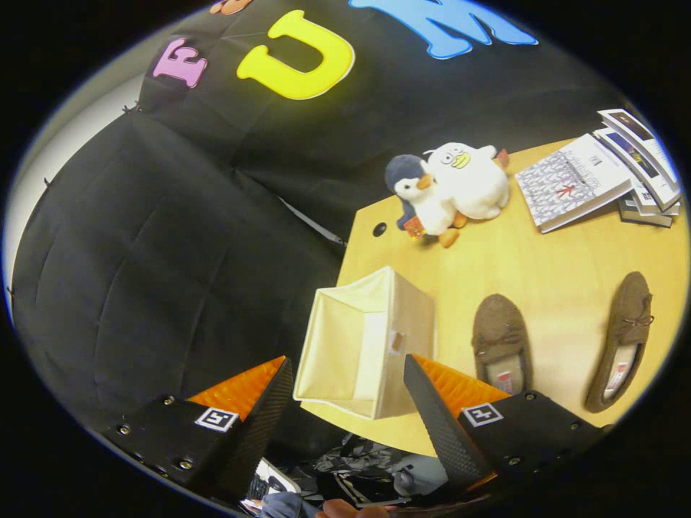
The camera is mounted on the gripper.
Prompt: What is the distance between the camera and the spot at (x=219, y=121)? Tell me briefly.
Response: That's 63.9 cm.

Prompt: How far off is the storage box at (x=363, y=345) from whoever took this picture? Tell me briefly.
Response: Looks like 50.9 cm.

Prompt: Distance of the pale wooden table at (x=527, y=266) relative to the storage box at (x=363, y=345)? Tell me briefly.
Response: Close to 40.0 cm.

Prompt: Which has the lower depth value, the pale wooden table at (x=527, y=266) or the black cloth wall at (x=168, y=237)? Tell me briefly.
Response: Should be the pale wooden table.

Prompt: Checking: how far is the black cloth wall at (x=168, y=237) from the spot at (x=168, y=293)? Tell me briefly.
Response: Approximately 24.6 cm.

Prompt: How far apart are the spot at (x=419, y=270) and the spot at (x=432, y=201) in real space, point to point? Tell me briefly.
Response: Roughly 18.7 cm in a straight line.

